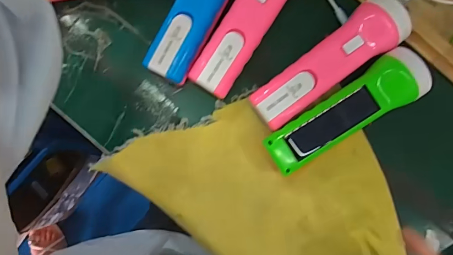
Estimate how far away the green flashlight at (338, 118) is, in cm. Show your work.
Edge pixels: (269, 154), (426, 63)
True size ≈ 17.4 cm
Size in pixels = √((426 − 269)² + (154 − 63)²) = 181 px
Focal length ≈ 350 px
Depth = focal length × true size ÷ size in pixels = 350 × 17.4 ÷ 181 = 33.6 cm
